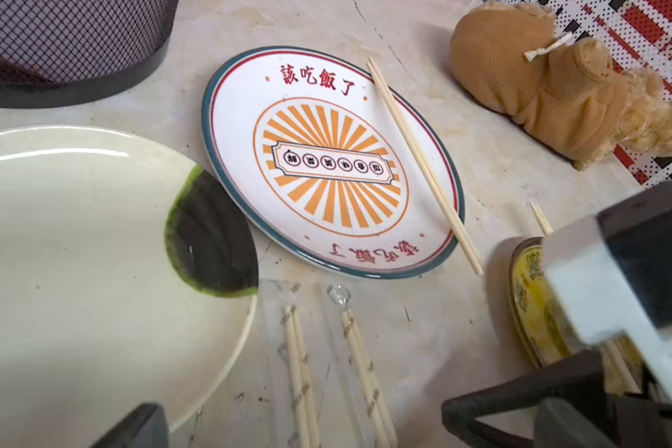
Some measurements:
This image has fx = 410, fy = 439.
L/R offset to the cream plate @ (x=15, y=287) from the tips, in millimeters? 138 millimeters left
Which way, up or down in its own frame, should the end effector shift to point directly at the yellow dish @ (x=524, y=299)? down
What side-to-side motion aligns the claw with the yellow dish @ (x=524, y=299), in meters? 0.134 meters right
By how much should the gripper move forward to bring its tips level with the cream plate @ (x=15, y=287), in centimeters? ~7.1 centimeters
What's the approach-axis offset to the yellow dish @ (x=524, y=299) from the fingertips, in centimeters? ~17.9 centimeters
